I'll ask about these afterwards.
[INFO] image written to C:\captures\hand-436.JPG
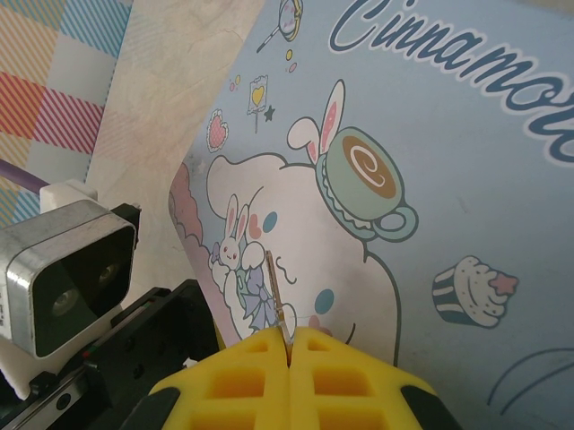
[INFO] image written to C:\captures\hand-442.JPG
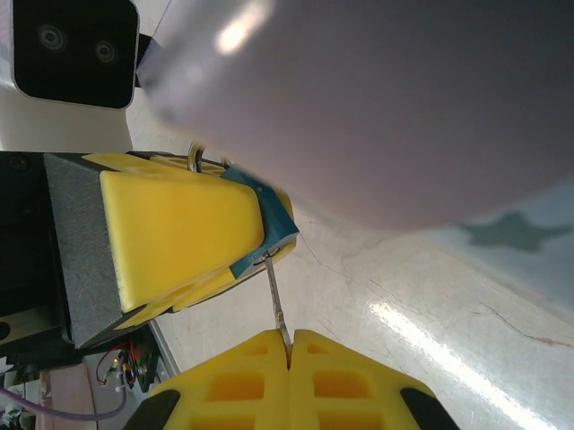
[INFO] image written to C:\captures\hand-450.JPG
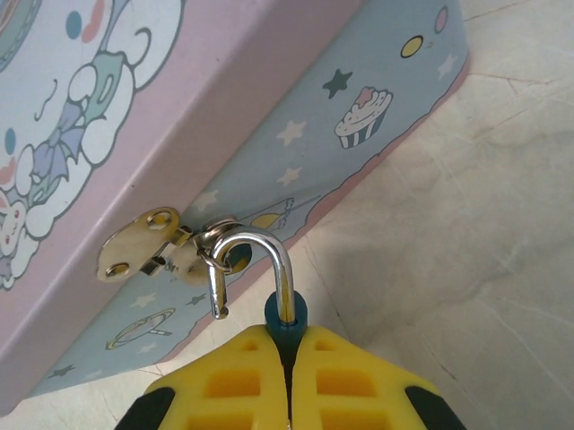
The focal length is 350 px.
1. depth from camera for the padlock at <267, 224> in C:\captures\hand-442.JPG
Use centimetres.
8.9cm
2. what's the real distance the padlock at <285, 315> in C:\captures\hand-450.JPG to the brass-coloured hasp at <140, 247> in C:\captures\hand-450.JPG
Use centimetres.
3.7cm
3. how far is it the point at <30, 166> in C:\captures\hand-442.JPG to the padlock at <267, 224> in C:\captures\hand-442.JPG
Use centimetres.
8.5cm
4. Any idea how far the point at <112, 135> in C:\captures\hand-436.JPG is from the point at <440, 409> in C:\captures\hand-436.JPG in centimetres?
54.8cm
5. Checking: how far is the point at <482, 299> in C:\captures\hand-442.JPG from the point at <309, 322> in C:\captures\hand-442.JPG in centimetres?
10.4cm
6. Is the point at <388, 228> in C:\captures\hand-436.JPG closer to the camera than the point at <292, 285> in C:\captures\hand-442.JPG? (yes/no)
yes
